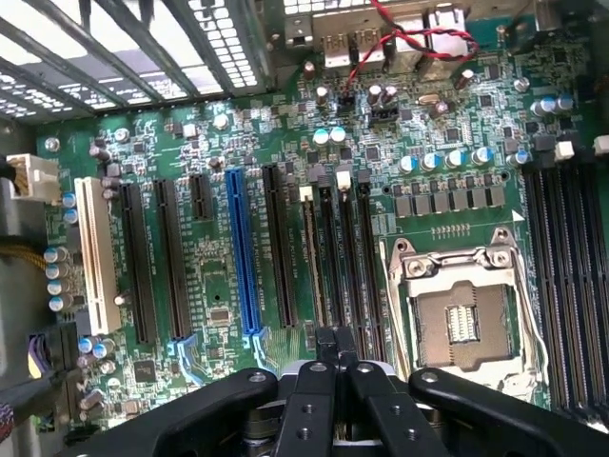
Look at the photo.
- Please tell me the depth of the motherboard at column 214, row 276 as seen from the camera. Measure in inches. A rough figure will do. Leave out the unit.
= 8
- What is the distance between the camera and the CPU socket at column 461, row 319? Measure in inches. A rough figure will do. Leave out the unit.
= 8
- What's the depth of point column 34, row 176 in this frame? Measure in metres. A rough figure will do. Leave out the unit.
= 0.19
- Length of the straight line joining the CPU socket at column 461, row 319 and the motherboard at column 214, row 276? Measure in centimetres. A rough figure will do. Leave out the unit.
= 14
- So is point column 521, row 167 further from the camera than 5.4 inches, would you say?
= Yes.
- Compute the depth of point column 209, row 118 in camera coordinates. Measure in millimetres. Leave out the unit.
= 214
